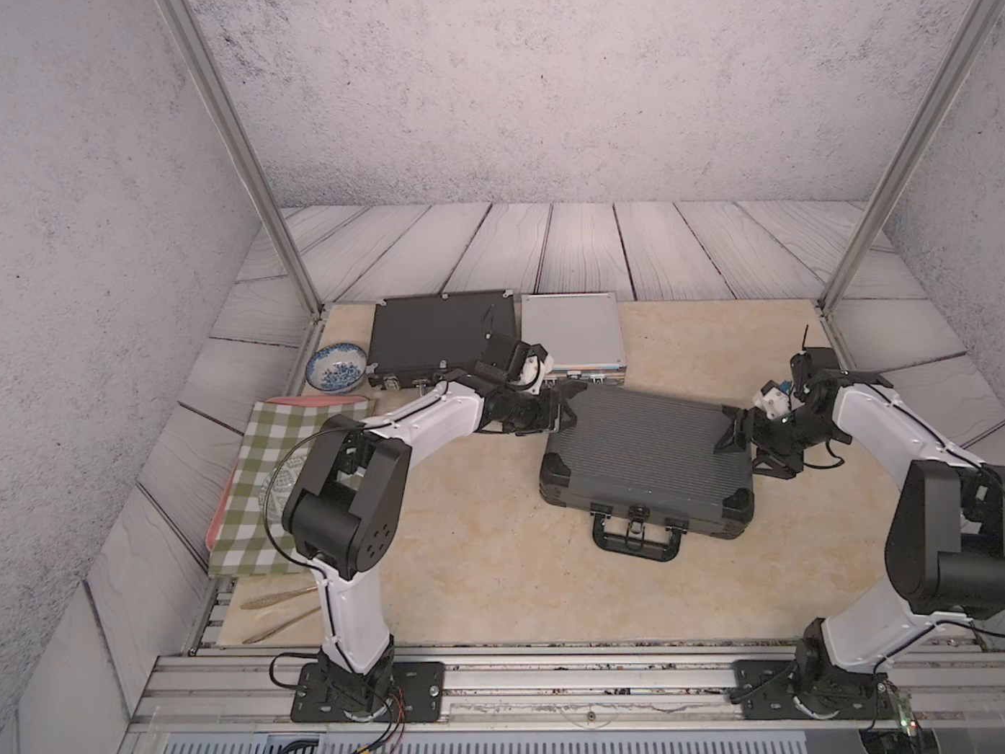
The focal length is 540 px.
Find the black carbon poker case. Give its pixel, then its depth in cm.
(432, 329), 112.1 cm
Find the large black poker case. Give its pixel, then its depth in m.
(649, 470), 0.867 m
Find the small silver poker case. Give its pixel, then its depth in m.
(584, 334), 1.098 m
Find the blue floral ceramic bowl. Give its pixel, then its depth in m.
(338, 367), 1.104 m
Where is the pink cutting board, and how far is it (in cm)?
(326, 399), 105.9 cm
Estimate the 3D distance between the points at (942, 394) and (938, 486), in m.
0.576
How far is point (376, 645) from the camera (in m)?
0.635
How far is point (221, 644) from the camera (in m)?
0.801
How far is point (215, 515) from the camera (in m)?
0.900
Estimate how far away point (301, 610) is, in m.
0.815
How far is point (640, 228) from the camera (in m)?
1.128
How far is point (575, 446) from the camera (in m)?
0.902
